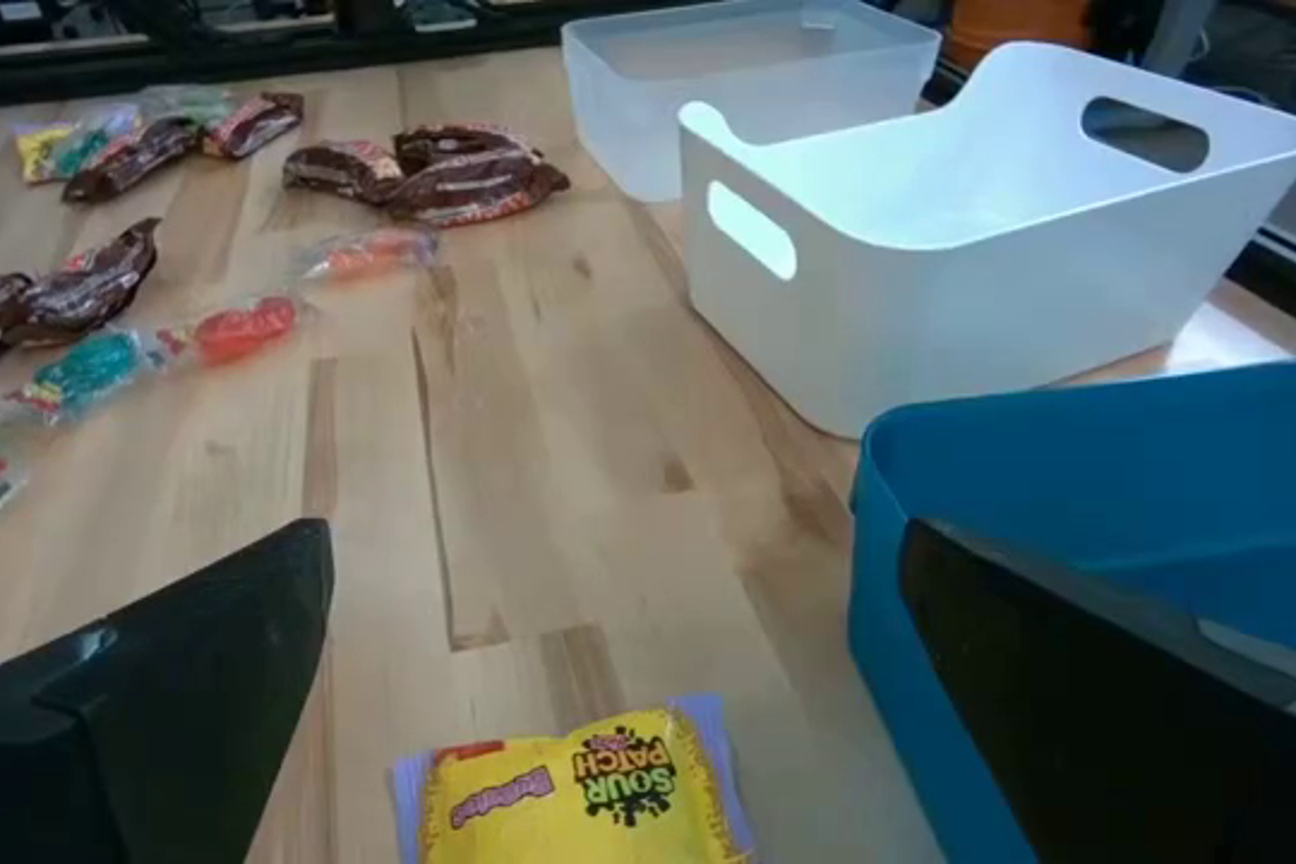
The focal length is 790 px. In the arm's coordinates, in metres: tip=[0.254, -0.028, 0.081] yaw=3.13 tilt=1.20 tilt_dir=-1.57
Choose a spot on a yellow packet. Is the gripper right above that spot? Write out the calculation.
Yellow packet: pixel (574, 786)
Spot straight below the gripper: (636, 820)
Offset right in the picture ≈ -0.013 m
Offset up in the picture ≈ 0.008 m
Picture right, in the arm's axes = (cos(yaw), sin(yaw)) = (cos(3.13), sin(3.13)) = (-1.000, 0.012)
Picture up, in the arm's axes = (-sin(yaw), cos(yaw)) = (-0.012, -1.000)
Move = offset right · picture right + offset up · picture up = -0.013 · (-1.000, 0.012) + 0.008 · (-0.012, -1.000) = (0.013, -0.008) m
New position = tip + move = (0.254, -0.028) + (0.013, -0.008) = (0.267, -0.036) m
Length of the move = √(0.013² + (-0.008)²) = 0.015 m
Lined up (within 0.02 m)? 0.015 < 0.02, so yes
